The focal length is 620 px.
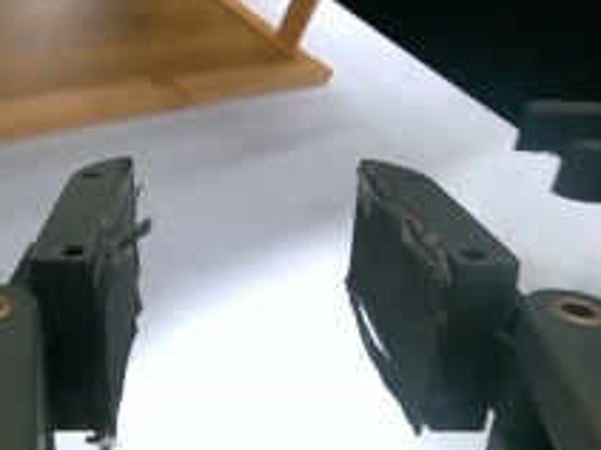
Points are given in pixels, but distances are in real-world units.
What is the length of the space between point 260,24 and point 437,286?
452mm

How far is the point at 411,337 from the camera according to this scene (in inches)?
3.53

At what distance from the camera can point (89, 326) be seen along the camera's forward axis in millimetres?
79

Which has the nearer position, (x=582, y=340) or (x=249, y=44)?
(x=582, y=340)

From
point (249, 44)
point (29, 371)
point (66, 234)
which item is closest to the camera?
point (29, 371)

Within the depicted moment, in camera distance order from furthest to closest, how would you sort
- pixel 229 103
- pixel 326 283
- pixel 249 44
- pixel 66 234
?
pixel 249 44
pixel 229 103
pixel 326 283
pixel 66 234

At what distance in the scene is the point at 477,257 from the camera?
81 mm

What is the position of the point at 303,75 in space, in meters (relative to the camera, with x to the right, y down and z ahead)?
(0.001, -0.109, 0.456)

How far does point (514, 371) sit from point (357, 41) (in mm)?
545

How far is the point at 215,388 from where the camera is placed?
0.233 m

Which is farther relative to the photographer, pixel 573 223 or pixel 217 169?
pixel 573 223

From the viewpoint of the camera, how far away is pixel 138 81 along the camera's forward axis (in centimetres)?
36.3

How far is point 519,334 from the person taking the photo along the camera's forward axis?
0.248ft

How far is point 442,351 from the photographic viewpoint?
82 millimetres

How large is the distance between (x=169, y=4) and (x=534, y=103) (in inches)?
11.16

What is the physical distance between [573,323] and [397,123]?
0.424 metres

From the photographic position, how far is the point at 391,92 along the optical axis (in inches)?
20.75

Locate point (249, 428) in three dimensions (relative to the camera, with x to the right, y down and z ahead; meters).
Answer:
(-0.019, 0.075, 0.227)

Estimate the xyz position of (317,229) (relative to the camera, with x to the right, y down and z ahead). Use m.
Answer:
(0.008, 0.002, 0.338)

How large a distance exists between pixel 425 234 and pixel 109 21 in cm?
37.6

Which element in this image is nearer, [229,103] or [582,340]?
[582,340]

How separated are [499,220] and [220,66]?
214 millimetres

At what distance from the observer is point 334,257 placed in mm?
326
